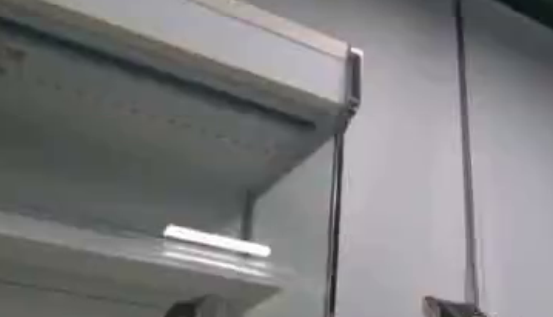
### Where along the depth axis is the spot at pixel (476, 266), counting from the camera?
210.6 centimetres.

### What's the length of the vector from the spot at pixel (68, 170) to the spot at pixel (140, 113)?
They're about 32.5 centimetres apart.

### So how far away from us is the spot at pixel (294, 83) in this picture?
109.5 centimetres from the camera.

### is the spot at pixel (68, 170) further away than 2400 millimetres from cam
No.

